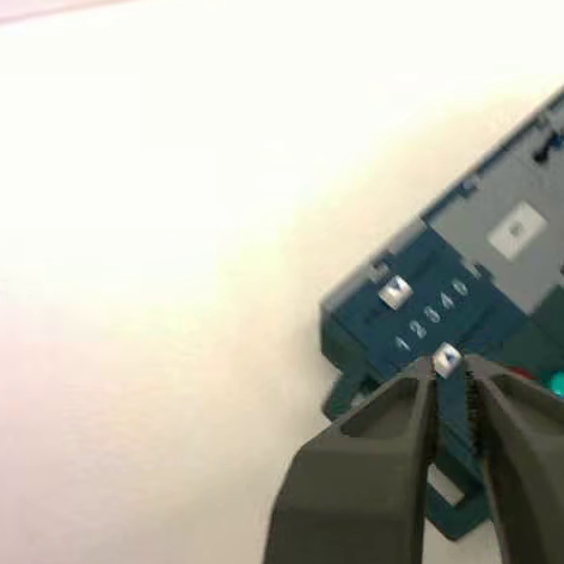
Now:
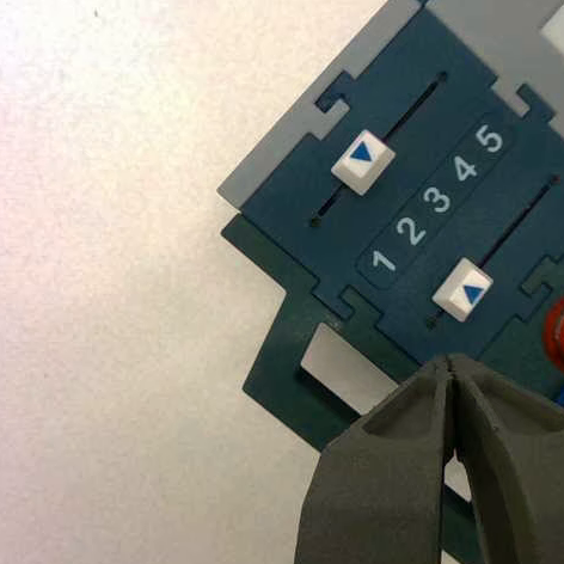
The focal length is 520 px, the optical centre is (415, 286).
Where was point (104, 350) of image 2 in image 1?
[216, 415]
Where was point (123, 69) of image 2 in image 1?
[257, 253]
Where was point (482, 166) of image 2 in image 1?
[455, 299]
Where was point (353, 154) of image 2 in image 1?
[390, 285]
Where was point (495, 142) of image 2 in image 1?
[463, 289]
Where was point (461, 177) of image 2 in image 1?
[445, 304]
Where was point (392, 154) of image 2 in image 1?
[410, 289]
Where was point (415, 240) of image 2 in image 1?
[420, 335]
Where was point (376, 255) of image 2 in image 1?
[400, 340]
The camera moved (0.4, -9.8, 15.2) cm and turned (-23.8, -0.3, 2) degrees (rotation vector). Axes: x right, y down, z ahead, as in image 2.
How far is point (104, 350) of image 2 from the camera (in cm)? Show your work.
In image 1: (216, 415)
Lens distortion: small
Without the rotation = (216, 415) rotated by (23.8, 0.3, -2) degrees = (223, 202)
Parallax in y = 202 - 350 = -148 px
Pixels from centre = 202 - 286 = -84 px
Depth = (focal length * move down - pixels from centre * move ahead) / parallax = (520 * (-9.8) - (-84) * 15.2) / (-148) = (-5096 - (-1276.8)) / (-148) = -3819.2 / (-148) = 25.8 cm
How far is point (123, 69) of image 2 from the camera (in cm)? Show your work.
In image 1: (257, 253)
Lens distortion: small
Without the rotation = (257, 253) rotated by (23.8, 0.3, -2) degrees = (236, 23)
Parallax in x = 236 - 123 = 113 px
Pixels from centre = 236 - 415 = -179 px
Depth = (focal length * move right - pixels from centre * move ahead) / parallax = (520 * 0.4 - (-179) * 15.2) / 113 = (208 - (-2720.8)) / 113 = 2928.8 / 113 = 25.9 cm
